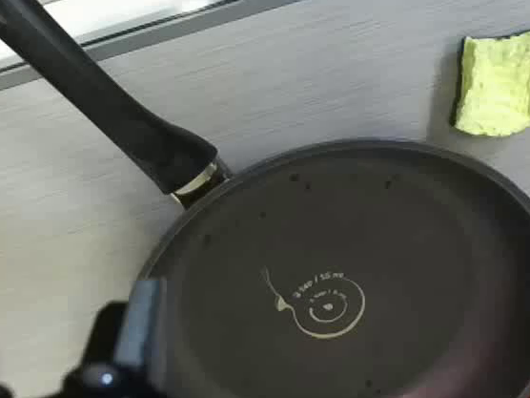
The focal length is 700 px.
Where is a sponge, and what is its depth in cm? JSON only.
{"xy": [501, 61], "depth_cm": 44.6}
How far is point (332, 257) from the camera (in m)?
0.52
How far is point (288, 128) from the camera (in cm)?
47.2
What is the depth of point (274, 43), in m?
0.44
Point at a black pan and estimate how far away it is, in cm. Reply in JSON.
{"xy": [357, 263], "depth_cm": 52.3}
